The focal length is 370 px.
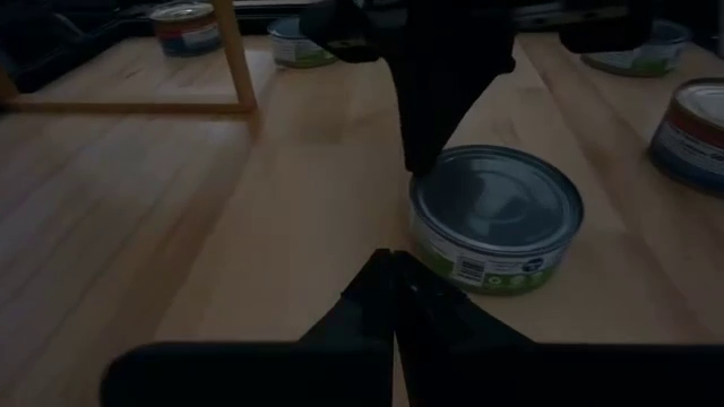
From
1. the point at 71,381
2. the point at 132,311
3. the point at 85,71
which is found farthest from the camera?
the point at 85,71

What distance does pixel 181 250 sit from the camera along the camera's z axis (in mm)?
207

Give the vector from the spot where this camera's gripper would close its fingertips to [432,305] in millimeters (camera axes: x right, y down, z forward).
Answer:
(3, 0, -38)

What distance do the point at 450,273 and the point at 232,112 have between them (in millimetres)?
248

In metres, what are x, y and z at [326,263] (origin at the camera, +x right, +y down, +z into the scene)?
(-0.020, 0.031, 0.196)

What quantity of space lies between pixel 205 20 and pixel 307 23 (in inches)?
10.45

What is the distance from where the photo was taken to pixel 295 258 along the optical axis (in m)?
0.200

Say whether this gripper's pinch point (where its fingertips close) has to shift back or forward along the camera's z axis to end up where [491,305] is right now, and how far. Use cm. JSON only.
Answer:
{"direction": "forward", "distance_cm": 6.4}

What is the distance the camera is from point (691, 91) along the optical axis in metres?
0.240

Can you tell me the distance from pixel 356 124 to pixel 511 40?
14.0 centimetres

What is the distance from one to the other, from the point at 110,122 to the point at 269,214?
0.679 feet

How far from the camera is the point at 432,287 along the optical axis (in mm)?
80

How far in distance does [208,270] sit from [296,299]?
5.3cm

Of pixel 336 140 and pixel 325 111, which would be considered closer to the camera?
pixel 336 140

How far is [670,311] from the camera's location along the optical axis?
0.168 m

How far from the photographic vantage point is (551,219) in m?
0.170

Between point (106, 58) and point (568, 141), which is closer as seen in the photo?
point (568, 141)

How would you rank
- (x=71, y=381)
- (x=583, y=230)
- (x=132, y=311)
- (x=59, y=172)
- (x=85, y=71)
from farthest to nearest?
(x=85, y=71), (x=59, y=172), (x=583, y=230), (x=132, y=311), (x=71, y=381)

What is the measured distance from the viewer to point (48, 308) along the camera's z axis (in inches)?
7.11

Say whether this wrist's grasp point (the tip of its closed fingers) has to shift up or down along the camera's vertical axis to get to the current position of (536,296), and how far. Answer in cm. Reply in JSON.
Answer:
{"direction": "down", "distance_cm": 2.5}

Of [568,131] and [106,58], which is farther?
[106,58]

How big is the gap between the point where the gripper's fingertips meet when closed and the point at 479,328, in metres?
0.048

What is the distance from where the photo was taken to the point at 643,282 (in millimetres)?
180

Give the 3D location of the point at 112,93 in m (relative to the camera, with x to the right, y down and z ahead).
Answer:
(-0.255, -0.115, 0.366)

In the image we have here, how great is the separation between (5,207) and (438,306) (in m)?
0.304

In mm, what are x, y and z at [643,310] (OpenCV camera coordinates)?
(130, 48, 169)

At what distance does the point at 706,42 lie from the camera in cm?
39.4
